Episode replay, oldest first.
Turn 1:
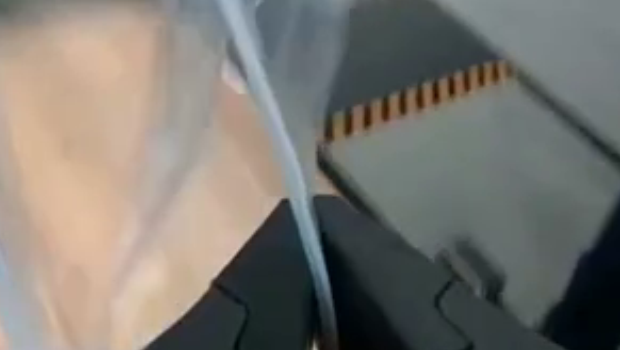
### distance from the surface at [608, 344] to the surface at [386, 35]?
53.0 inches

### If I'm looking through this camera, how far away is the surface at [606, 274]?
40.1 inches

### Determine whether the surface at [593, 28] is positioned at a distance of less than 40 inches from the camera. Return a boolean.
false

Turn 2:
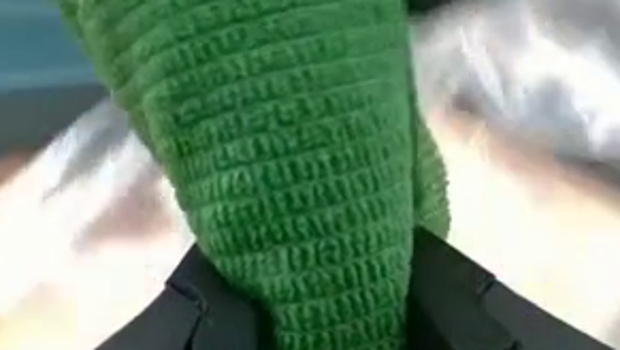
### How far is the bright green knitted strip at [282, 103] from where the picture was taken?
3.0 inches

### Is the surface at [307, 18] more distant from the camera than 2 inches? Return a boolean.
true

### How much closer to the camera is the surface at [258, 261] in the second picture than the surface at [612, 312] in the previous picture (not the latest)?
37.8 inches

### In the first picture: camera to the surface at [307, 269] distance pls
3.2 inches

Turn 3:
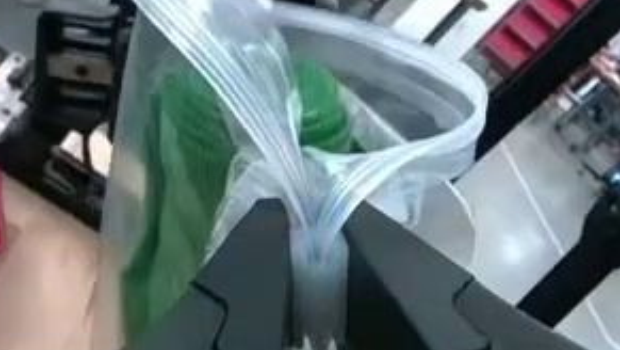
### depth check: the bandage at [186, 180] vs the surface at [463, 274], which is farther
the bandage at [186, 180]

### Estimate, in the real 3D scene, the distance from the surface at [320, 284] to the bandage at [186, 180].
1.9 inches

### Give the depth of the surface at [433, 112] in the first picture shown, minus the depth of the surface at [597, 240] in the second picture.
58.6 inches

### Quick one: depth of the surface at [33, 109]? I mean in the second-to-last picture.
15.5 inches

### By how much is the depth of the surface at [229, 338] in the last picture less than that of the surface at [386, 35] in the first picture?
84.9 inches

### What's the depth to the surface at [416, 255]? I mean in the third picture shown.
3.3 inches

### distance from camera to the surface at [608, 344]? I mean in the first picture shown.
42.8 inches

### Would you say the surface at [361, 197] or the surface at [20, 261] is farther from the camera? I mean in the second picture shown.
the surface at [20, 261]

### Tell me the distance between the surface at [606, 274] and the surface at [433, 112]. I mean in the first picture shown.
42.7 inches

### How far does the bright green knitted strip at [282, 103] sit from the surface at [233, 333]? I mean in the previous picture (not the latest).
1.0 inches

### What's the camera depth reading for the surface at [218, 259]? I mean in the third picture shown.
3.2 inches

